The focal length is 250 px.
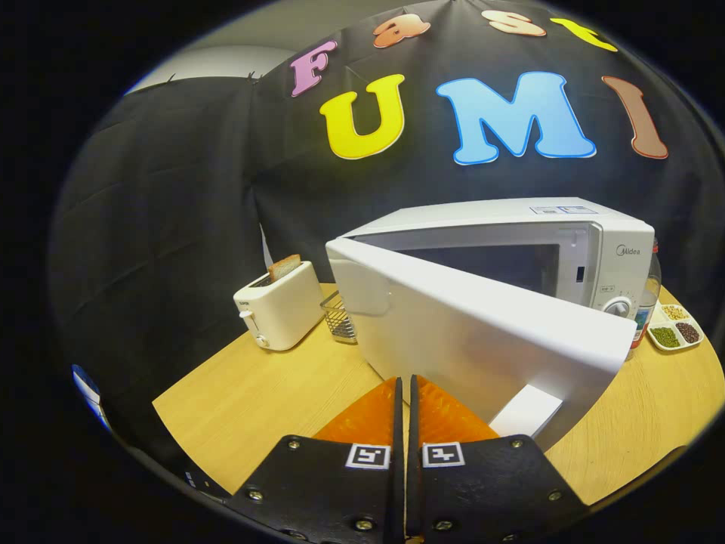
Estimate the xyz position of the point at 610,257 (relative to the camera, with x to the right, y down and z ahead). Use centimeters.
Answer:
(23.5, -2.1, 14.7)

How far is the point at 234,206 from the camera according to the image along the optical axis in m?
0.890

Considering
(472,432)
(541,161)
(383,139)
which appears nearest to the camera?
(472,432)

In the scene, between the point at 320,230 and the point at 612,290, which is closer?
the point at 612,290

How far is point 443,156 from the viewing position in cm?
54.5

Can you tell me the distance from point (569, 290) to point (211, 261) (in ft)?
3.381

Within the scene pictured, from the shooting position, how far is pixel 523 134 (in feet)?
1.292

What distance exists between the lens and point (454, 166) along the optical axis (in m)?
0.541

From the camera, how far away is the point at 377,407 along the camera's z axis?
0.102 m

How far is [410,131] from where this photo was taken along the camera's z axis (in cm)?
56.1

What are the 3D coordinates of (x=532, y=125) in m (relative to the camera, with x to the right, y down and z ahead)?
(0.361, -0.401, 0.370)

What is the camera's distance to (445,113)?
0.489 meters

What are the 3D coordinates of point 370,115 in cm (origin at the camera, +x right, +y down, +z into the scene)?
(-0.4, -53.2, 60.0)

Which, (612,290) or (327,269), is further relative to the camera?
(327,269)

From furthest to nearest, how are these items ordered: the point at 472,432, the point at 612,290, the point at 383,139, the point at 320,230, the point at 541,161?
the point at 320,230
the point at 383,139
the point at 541,161
the point at 612,290
the point at 472,432

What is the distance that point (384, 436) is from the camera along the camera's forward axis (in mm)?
78

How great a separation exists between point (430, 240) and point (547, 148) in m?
0.447

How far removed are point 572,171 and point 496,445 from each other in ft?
2.022

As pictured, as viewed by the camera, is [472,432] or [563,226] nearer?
[472,432]

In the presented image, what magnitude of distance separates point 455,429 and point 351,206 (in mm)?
746

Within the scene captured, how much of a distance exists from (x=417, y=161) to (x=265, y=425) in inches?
29.19

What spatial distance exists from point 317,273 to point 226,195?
0.540 metres

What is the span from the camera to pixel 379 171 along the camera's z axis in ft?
2.161
